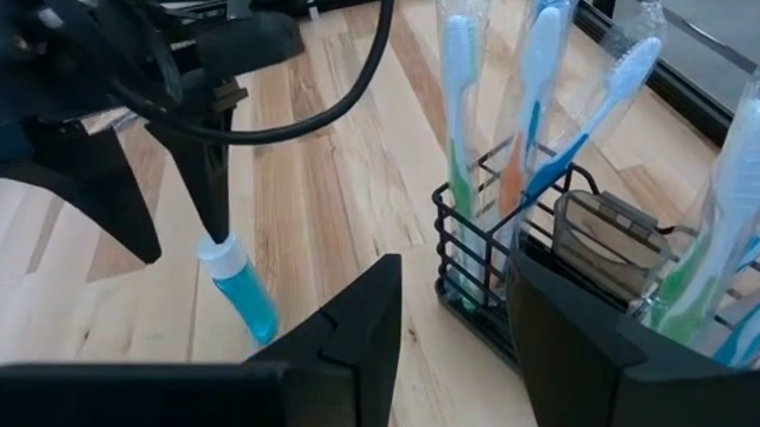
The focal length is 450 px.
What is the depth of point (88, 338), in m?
0.314
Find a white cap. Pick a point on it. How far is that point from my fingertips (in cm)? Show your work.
Where the fingertips would meet: at (454, 271), depth: about 10.9 cm
White cap: at (223, 257), depth: about 24.8 cm
Forward = object depth - fingertip depth = 24.8 - 10.9 = 13.9 cm
Right of the fingertips: about -11.4 cm
Down from the fingertips: about 1.6 cm
Total distance = sqrt(forward^2 + right^2 + down^2) = sqrt(13.9^2 + (-11.4)^2 + 1.6^2) = 18.0 cm
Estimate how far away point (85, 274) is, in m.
0.355
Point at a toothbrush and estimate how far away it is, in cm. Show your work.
Position in the image: (624, 81)
Opposite edges: (529, 203), (657, 38)
Span in the image = sqrt((657 - 529)^2 + (203 - 38)^2) = 209 px
Physical span: about 9.9 cm
Distance = focal length * physical span / span in the image = 450 * 9.9 / 209 = 21.3 cm
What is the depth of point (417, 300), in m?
0.312
